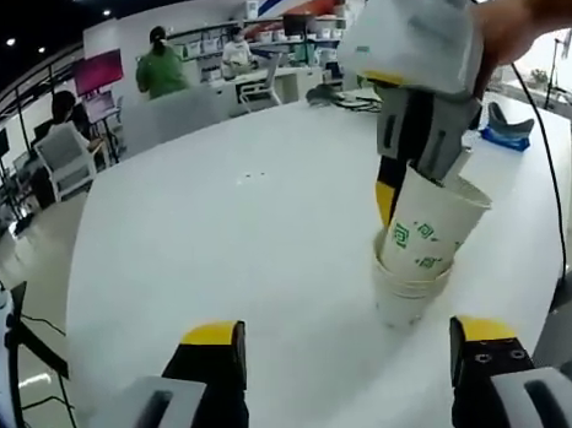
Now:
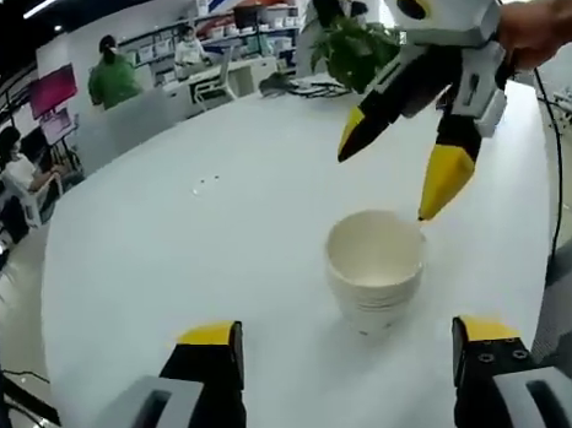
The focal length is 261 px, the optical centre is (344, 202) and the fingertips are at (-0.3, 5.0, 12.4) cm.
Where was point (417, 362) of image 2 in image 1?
[422, 365]
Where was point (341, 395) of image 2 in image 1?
[349, 388]
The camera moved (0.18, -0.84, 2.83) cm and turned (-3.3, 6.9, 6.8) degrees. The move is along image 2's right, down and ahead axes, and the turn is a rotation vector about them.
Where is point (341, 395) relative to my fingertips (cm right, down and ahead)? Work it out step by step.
In image 1: (349, 388)
Lens distortion: too large to triangulate
Depth by eye ≈ 18.8 cm
Right of the camera ≈ -0.2 cm
Down from the camera ≈ 17.4 cm
From the fingertips = (right, down, depth) - fingertips = (-0.2, 17.4, 18.8) - (-0.3, 5.0, 12.4) = (0.1, 12.4, 6.4) cm
Between the fingers? no
